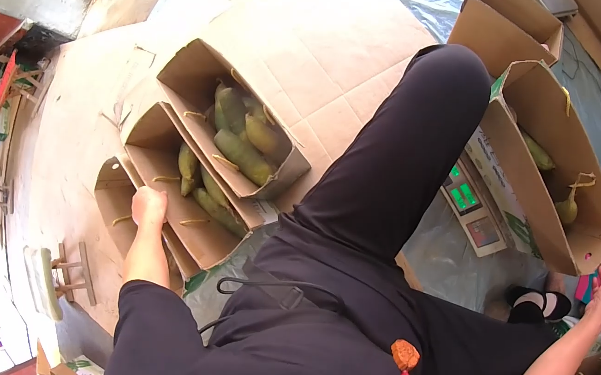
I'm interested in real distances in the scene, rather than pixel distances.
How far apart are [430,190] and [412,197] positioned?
0.095ft

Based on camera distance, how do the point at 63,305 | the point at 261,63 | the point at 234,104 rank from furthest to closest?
1. the point at 63,305
2. the point at 261,63
3. the point at 234,104

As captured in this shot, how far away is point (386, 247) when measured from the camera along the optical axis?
1.231 feet

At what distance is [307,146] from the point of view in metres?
0.732

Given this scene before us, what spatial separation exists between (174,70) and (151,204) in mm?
314

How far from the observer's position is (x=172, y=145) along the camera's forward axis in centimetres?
65.5

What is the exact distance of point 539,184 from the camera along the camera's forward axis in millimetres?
329

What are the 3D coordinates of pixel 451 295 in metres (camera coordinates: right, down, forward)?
(0.425, 0.289, 0.663)

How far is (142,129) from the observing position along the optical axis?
1.857 feet

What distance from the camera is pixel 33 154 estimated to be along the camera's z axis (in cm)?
113.1

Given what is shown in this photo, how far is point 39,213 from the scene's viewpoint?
108.0 centimetres

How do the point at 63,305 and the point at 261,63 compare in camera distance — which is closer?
the point at 261,63

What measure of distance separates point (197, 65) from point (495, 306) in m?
1.005

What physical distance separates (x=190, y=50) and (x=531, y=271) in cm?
107.0

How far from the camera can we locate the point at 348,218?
1.169ft

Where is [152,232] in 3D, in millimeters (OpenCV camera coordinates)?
(-245, 70, 417)

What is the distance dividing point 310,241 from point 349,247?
0.171 feet

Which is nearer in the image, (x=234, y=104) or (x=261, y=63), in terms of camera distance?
(x=234, y=104)

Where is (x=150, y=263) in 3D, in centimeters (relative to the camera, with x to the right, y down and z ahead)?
(-21.8, 10.8, 35.9)

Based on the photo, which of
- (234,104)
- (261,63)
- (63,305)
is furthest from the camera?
(63,305)

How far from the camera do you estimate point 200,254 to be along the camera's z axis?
0.540 metres

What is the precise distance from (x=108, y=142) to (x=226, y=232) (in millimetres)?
671
